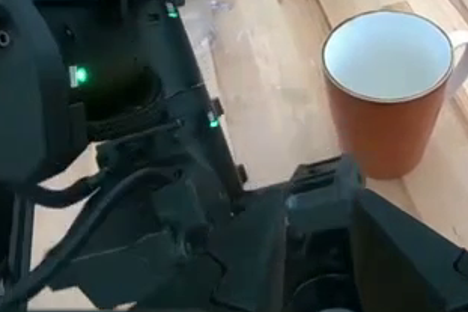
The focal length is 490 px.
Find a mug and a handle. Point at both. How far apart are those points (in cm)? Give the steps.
Mug: at (393, 70), depth ≈ 34.8 cm
Handle: at (464, 39), depth ≈ 37.6 cm
Offset across the image ≈ 6.7 cm
Depth offset = 37.6 − 34.8 = 2.8 cm
Straight-line distance = √(offset across the image² + depth offset²) = √(6.7² + 2.8²) = 7.3 cm
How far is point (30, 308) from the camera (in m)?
0.397
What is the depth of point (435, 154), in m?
0.433
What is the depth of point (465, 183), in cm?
41.2
